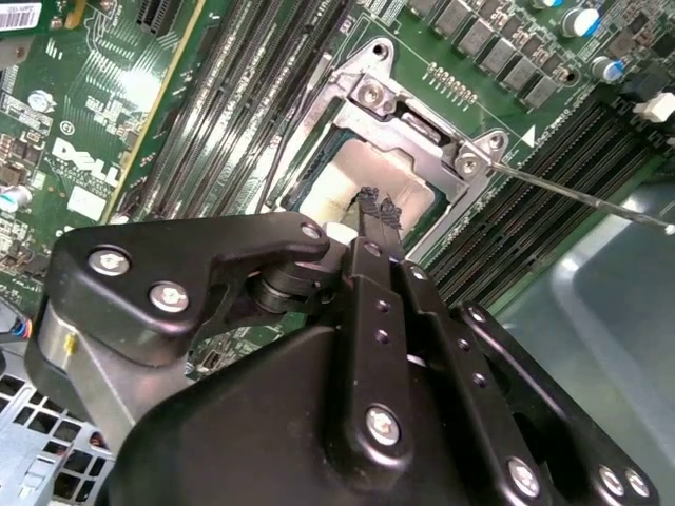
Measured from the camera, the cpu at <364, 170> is 159 mm away.
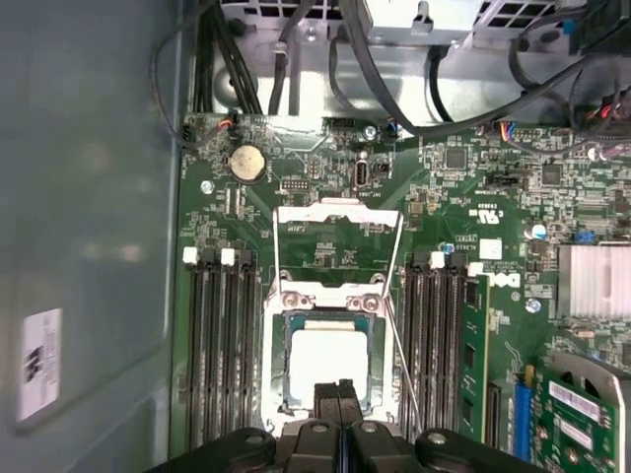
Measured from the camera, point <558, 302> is 230 mm away.
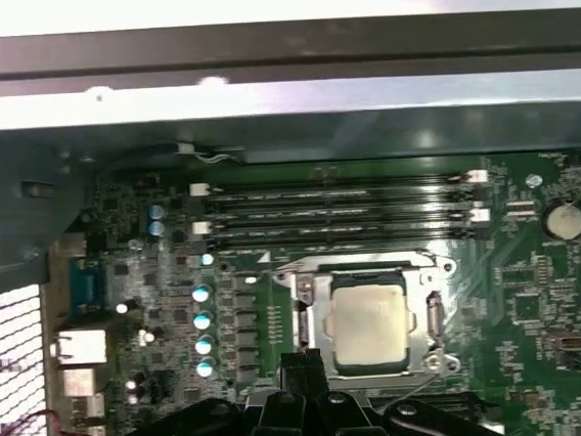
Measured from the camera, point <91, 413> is 213 mm away.
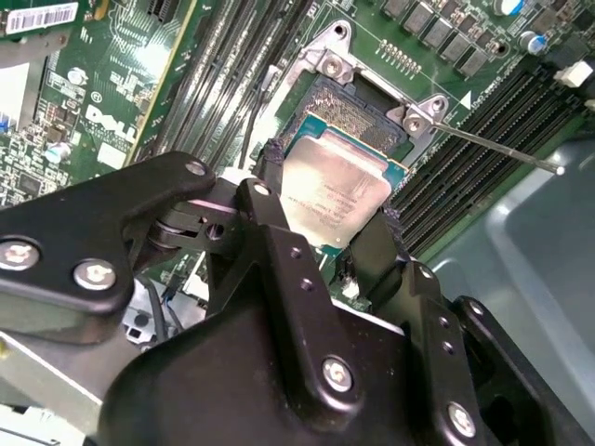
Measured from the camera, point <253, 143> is 185 mm away.
